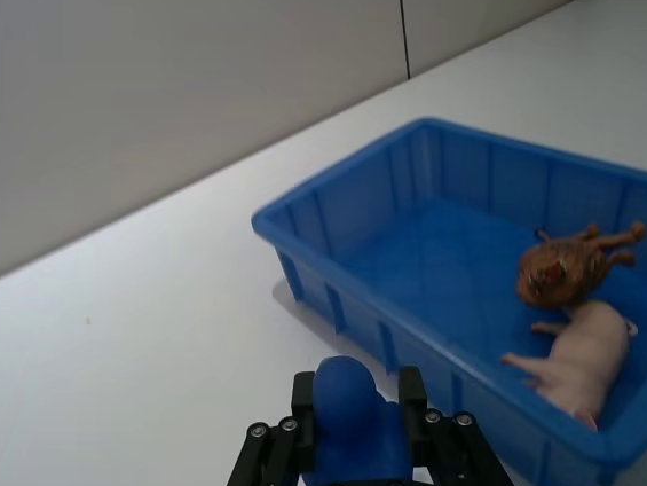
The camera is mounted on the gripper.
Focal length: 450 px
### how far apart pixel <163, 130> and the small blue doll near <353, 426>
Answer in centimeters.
41.3cm

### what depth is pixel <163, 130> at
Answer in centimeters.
47.9cm

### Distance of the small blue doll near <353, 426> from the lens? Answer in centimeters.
15.5cm

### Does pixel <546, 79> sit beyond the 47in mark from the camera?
No

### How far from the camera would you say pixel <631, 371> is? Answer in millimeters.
232mm

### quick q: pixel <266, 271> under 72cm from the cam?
Yes

